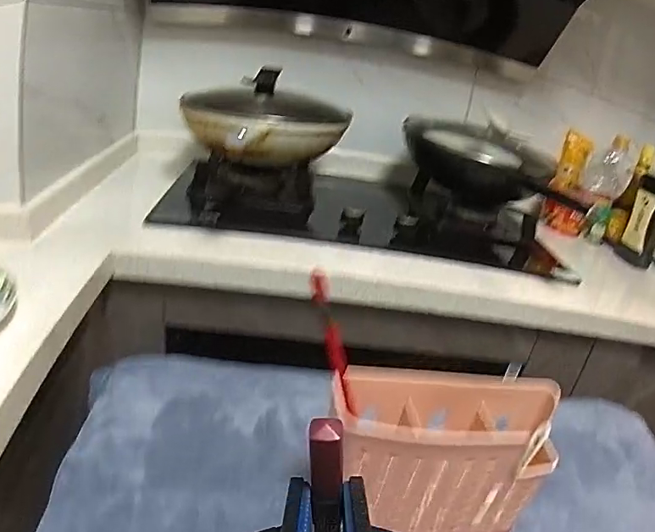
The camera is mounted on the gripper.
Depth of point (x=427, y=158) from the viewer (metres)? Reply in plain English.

It's about 0.972 meters away.

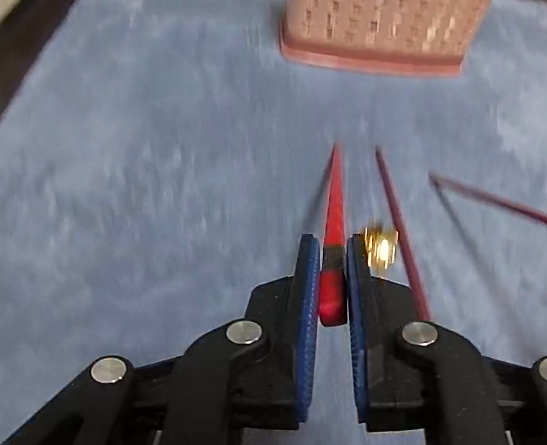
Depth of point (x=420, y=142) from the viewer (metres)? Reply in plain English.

It's about 0.344 meters away.

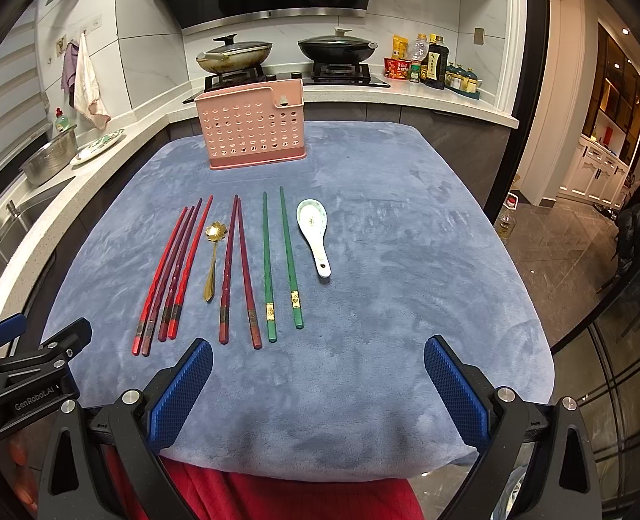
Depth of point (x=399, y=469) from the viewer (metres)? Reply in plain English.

It's about 0.151 meters away.

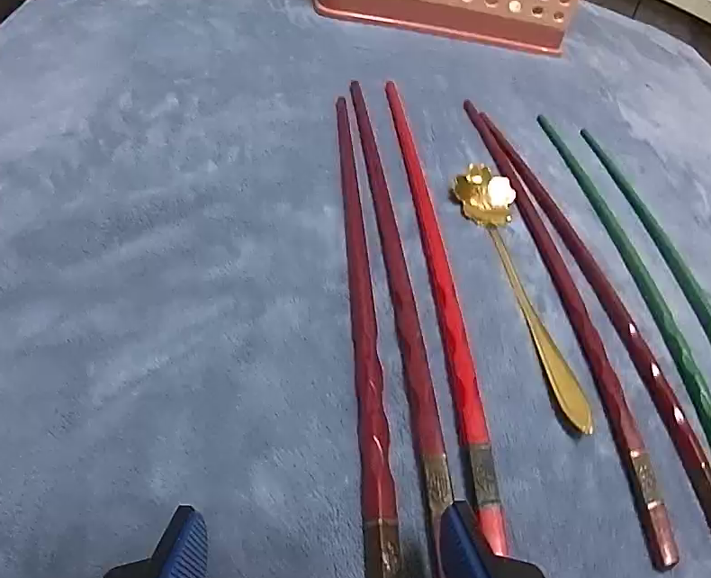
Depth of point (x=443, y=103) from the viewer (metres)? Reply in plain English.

It's about 0.284 meters away.

